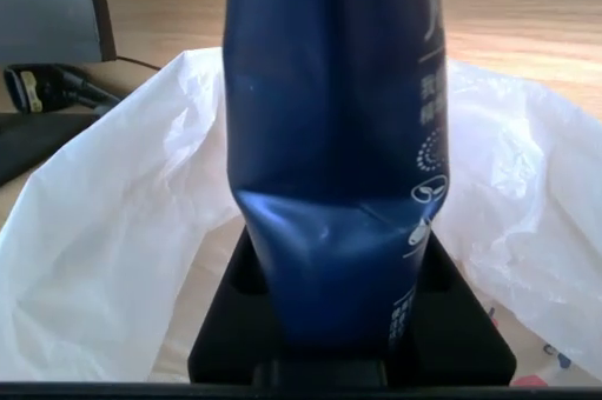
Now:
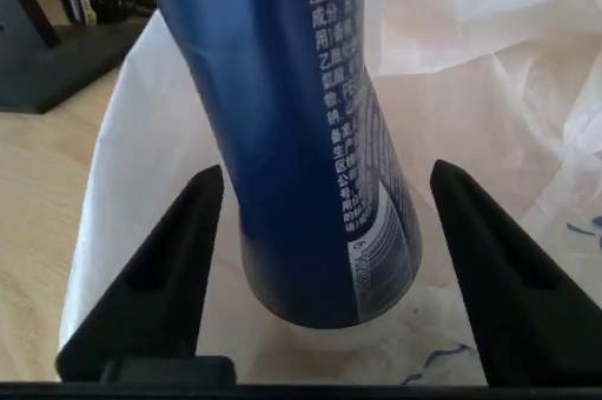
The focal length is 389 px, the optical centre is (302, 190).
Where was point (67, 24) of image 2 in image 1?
[12, 111]
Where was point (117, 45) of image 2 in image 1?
[52, 136]
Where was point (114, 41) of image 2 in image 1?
[51, 133]
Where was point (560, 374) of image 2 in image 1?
on the gripper
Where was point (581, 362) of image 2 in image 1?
on the gripper
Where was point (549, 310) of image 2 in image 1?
on the gripper
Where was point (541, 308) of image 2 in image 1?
on the gripper
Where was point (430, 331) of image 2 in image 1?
out of view
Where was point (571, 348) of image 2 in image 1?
on the gripper
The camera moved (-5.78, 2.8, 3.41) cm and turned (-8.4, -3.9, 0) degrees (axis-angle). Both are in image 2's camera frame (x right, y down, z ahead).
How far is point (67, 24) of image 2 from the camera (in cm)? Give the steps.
In image 1: (12, 111)
Lens distortion: small
With the camera's turn undone = (12, 111) rotated by (8.4, 3.9, 0) degrees = (41, 55)
Shift in y = 55 - 24 = 31 px
Pixels from centre = 55 - 190 = -135 px
Depth = (focal length · move down - pixels from centre · move ahead) / shift = (389 · 2.8 - (-135) · 3.41) / 31 = (1089.2 - (-460.35)) / 31 = 1549.55 / 31 = 50.0 cm
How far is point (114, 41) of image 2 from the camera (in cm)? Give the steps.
In image 1: (51, 133)
Lens distortion: small
With the camera's turn undone = (51, 133) rotated by (8.4, 3.9, 0) degrees = (80, 77)
Shift in y = 77 - 41 = 36 px
Pixels from centre = 77 - 190 = -113 px
Depth = (focal length · move down - pixels from centre · move ahead) / shift = (389 · 2.8 - (-113) · 3.41) / 36 = (1089.2 - (-385.33)) / 36 = 1474.53 / 36 = 41.0 cm
